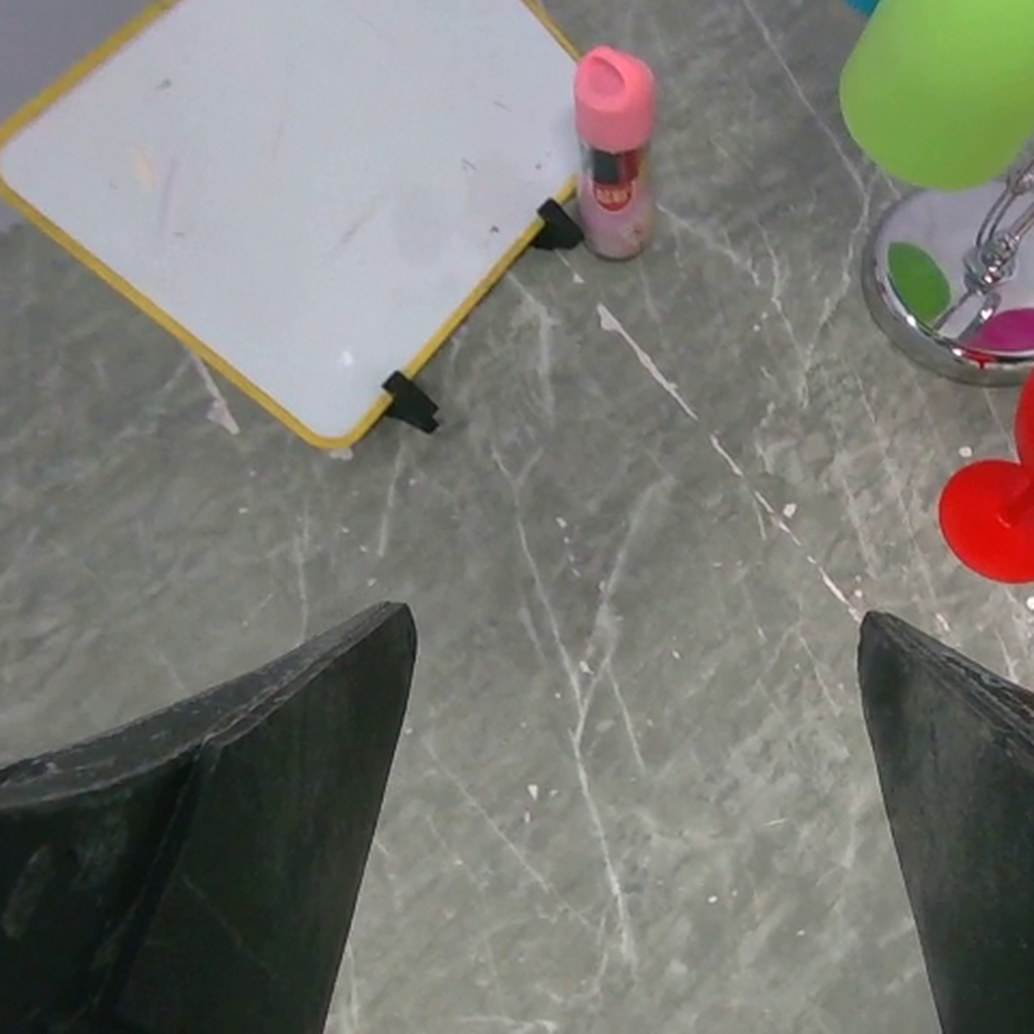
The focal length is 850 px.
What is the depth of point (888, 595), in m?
0.461
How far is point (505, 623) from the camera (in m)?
0.453
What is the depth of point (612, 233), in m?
0.511
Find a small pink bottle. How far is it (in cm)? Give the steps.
Pixel: (612, 87)
Edge pixels: (582, 152), (647, 152)
Size in the image = 647 - 582 = 65 px
Real size: about 3.5 cm
Depth = focal length * real size / size in the image = 850 * 3.5 / 65 = 45.8 cm
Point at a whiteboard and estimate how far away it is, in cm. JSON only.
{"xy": [306, 182], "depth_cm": 45.3}
